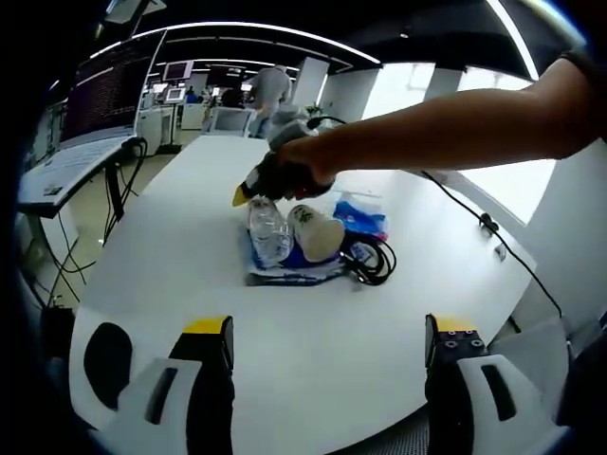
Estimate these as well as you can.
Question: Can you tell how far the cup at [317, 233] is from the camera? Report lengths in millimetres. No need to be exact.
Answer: 279 mm

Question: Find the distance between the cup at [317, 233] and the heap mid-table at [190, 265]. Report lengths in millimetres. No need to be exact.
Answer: 191 mm

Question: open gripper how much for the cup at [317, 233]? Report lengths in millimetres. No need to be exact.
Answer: 88 mm

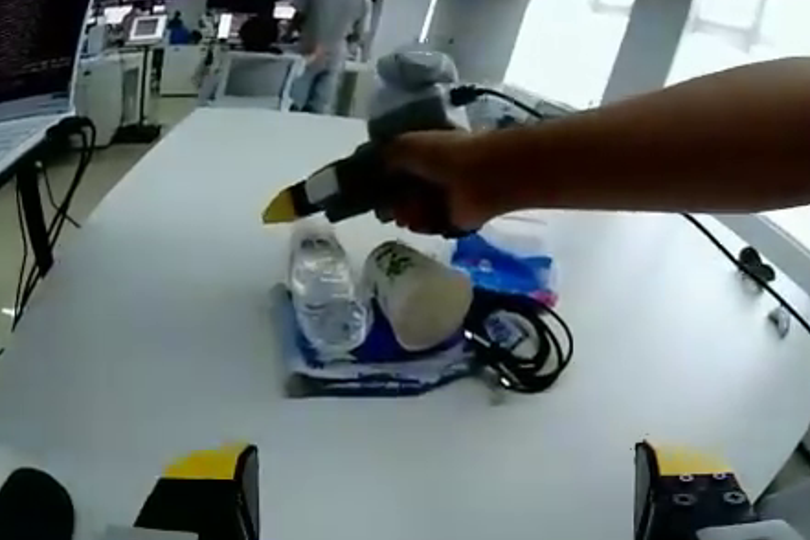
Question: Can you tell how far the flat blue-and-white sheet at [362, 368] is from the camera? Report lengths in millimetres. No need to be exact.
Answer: 286 mm

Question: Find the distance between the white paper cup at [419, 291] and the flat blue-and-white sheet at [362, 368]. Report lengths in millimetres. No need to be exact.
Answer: 73 mm

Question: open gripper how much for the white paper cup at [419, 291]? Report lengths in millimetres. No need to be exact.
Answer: 67 mm

